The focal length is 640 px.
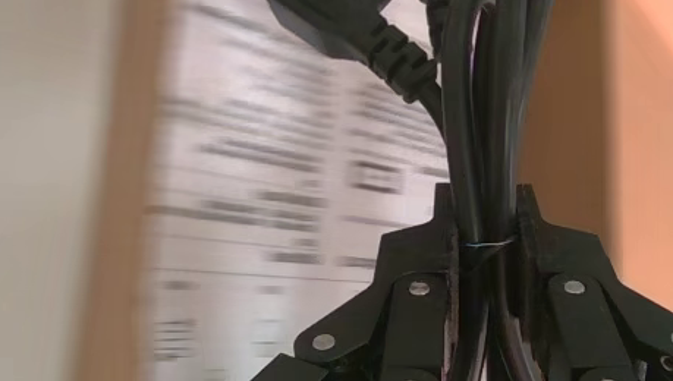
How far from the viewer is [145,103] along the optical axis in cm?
21.4

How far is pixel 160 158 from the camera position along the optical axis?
0.708 ft

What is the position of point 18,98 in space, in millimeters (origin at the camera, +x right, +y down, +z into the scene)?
(-86, -25, 194)

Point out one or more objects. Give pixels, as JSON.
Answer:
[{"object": "tied cable", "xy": [486, 32]}]

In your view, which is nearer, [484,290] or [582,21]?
[484,290]

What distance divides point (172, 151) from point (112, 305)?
0.051 m

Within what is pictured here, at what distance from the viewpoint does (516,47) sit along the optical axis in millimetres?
125

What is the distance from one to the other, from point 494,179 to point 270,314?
0.130 meters

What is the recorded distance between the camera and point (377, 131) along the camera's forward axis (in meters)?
0.275

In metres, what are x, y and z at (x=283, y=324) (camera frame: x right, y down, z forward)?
(-0.018, 0.049, 0.238)

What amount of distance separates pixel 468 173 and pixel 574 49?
166mm

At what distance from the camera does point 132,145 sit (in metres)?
0.211

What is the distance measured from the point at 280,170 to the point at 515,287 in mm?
133

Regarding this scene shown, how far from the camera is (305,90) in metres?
0.254

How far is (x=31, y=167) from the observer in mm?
195

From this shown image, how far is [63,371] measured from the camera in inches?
7.63

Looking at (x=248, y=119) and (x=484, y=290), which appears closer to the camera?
(x=484, y=290)
